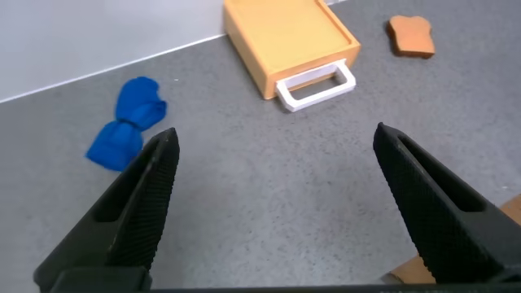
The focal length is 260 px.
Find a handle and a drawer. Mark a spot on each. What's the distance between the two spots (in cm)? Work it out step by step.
Handle: pixel (337, 67), depth ≈ 51.0 cm
Drawer: pixel (288, 33), depth ≈ 50.3 cm
Offset in the image plane ≈ 11.5 cm
Depth offset = 51.0 − 50.3 = 0.7 cm
Total distance = √(offset in the image plane² + depth offset²) = √(11.5² + 0.7²) = 11.5 cm
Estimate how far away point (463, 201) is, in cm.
7.7
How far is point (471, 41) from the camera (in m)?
0.617
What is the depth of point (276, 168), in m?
0.458
